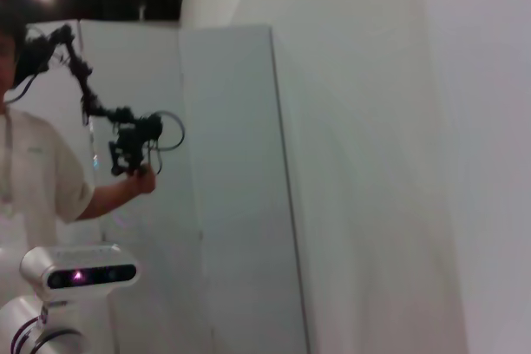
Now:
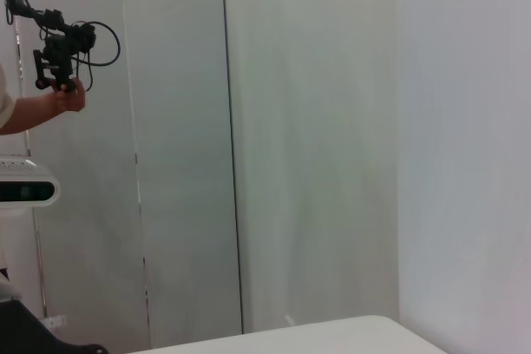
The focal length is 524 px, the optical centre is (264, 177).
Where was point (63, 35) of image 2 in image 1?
[134, 127]
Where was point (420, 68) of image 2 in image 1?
[464, 144]
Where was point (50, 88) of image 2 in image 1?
[124, 174]
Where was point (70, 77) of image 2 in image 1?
[142, 163]
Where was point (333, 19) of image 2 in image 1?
[379, 94]
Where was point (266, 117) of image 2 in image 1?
[323, 187]
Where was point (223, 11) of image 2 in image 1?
[275, 90]
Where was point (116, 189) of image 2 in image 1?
[184, 265]
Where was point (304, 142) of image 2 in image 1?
[361, 211]
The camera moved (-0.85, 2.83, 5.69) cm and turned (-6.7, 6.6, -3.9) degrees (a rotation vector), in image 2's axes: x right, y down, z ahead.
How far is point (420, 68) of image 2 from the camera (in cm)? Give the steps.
Same point in image 1: (464, 144)
Lens distortion: small
Corrected for the turn = (464, 144) rotated by (6.7, -6.6, 3.9) degrees = (403, 96)
Shift in y = 96 − 68 = 28 px
Pixels from centre = 96 − 177 = -81 px
Depth = (focal length × move down − pixels from centre × move ahead) ÷ shift = (524 × 2.83 − (-81) × 5.69) ÷ 28 = (1482.92 − (-460.89)) ÷ 28 = 1943.81 ÷ 28 = 69.4 cm
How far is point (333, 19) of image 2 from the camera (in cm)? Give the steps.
Same point in image 1: (379, 94)
Lens distortion: small
Corrected for the turn = (379, 94) rotated by (6.7, -6.6, 3.9) degrees = (327, 38)
Shift in y = 38 − 19 = 19 px
Pixels from centre = 38 − 177 = -139 px
Depth = (focal length × move down − pixels from centre × move ahead) ÷ shift = (524 × 2.83 − (-139) × 5.69) ÷ 19 = (1482.92 − (-790.91)) ÷ 19 = 2273.83 ÷ 19 = 119.7 cm
